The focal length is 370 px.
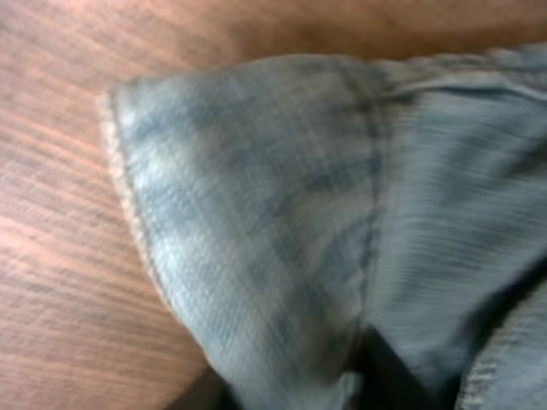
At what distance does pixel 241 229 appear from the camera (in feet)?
0.271

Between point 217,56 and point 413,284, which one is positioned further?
point 413,284

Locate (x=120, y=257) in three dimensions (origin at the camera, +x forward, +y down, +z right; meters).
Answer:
(0.093, 0.013, -0.036)

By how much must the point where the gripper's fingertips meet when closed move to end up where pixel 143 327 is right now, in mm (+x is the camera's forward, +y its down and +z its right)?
(7, -1, -43)

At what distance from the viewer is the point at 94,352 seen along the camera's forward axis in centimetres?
10.4

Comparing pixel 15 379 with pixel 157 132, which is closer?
pixel 157 132

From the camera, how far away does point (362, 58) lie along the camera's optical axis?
74 millimetres

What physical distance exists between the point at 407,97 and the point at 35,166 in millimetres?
80

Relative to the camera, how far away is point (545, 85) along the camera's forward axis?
7.7 centimetres

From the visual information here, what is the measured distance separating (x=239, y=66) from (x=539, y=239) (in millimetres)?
91

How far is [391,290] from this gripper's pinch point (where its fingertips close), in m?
0.025

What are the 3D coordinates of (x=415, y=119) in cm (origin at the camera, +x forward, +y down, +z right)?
(7.7, -1.9, 3.1)

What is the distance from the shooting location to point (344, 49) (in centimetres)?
7.4

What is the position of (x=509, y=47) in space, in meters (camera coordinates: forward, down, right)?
(0.074, -0.034, 0.051)

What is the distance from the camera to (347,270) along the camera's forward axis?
9.2 cm

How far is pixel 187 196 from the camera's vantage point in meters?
0.080

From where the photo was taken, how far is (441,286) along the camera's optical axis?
9.7 cm

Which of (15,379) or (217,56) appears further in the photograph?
(15,379)

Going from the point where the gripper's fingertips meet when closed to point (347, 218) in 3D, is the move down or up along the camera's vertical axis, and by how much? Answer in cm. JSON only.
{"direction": "up", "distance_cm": 3.1}

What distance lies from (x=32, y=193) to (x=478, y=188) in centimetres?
10.2

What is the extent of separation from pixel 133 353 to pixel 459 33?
113 millimetres

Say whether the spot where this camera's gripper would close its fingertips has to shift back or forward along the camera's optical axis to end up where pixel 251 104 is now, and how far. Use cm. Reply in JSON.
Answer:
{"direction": "back", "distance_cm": 2.0}

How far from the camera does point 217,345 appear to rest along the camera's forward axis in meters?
0.086

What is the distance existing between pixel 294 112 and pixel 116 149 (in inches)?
1.47
